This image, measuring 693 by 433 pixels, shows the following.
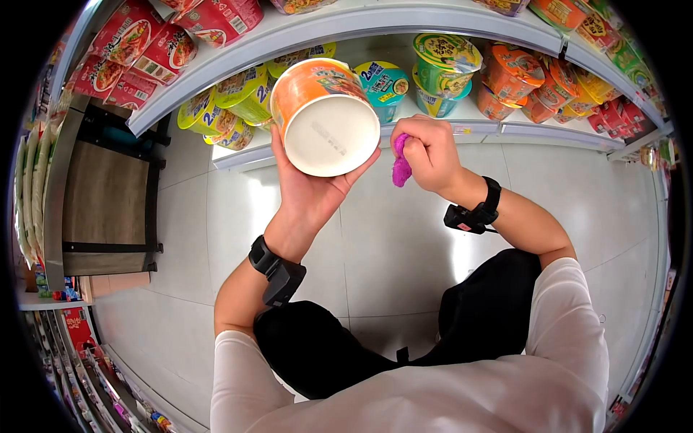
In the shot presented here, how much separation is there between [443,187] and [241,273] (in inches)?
11.68

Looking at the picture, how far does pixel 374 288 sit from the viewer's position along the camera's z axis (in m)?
0.650

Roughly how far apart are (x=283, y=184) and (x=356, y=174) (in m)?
0.093

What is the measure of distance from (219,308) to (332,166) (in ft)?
0.888

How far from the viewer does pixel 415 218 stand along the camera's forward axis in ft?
2.090

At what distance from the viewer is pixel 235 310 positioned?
27.6 centimetres

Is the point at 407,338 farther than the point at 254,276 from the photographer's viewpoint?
Yes

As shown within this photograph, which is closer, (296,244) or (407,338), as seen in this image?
(296,244)

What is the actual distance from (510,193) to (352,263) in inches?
20.10

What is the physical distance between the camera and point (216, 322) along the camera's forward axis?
0.276 m

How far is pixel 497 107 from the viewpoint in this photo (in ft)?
1.321

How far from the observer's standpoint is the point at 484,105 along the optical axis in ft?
1.417

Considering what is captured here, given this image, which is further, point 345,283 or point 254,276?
point 345,283

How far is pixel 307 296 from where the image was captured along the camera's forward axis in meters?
0.729

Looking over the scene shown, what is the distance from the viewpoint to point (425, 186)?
0.254m

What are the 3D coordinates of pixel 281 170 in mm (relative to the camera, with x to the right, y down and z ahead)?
(-81, -60, 261)

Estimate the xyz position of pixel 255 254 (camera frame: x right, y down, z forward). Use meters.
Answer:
(-0.119, 0.047, 0.270)

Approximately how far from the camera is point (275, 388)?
0.682ft

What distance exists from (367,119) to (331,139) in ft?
0.154

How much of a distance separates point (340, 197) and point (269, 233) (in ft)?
0.338

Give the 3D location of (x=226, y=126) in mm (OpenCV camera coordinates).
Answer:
(-306, -233, 467)
